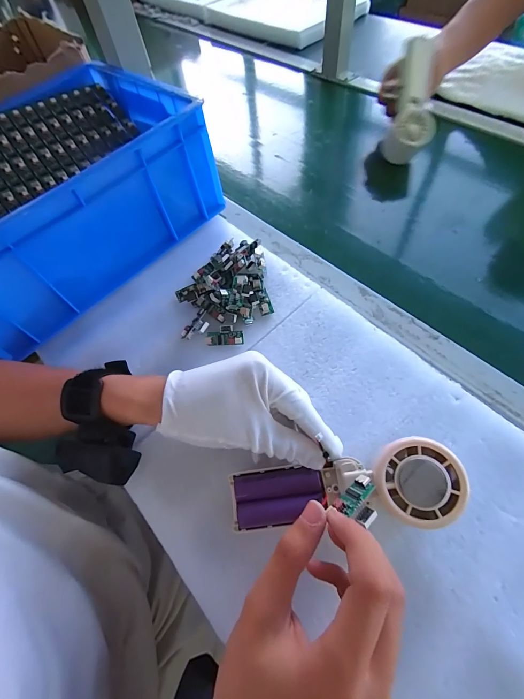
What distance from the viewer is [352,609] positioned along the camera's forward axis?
15.0 cm

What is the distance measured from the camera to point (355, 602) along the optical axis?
0.151 meters

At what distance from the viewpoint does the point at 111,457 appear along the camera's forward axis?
25.0 cm

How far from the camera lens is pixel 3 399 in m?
0.259

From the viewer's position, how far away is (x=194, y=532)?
261 millimetres

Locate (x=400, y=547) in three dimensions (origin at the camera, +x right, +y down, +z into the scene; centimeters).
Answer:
(10.2, 14.7, 23.8)

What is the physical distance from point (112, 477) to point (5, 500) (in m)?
0.067

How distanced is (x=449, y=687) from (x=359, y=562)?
0.135 meters

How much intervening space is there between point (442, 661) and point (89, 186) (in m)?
0.459

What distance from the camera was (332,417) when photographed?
0.287 metres

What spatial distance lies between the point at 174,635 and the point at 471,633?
0.920 feet

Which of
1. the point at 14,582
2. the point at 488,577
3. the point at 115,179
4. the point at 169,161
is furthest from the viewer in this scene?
the point at 169,161

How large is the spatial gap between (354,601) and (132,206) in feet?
1.265

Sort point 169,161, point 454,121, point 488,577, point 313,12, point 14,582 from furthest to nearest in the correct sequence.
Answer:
1. point 313,12
2. point 454,121
3. point 169,161
4. point 488,577
5. point 14,582

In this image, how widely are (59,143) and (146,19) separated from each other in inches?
41.80

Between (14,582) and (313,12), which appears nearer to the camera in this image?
(14,582)

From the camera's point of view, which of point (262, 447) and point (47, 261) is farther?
point (47, 261)

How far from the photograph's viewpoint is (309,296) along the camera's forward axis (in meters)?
0.352

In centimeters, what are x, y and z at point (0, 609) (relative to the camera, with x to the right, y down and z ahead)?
(-15.0, 14.9, 18.4)

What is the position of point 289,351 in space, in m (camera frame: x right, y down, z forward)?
(0.027, 0.002, 0.324)

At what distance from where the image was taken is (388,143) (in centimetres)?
50.1

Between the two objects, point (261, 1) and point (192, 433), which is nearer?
point (192, 433)

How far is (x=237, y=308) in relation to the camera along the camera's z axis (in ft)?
1.101
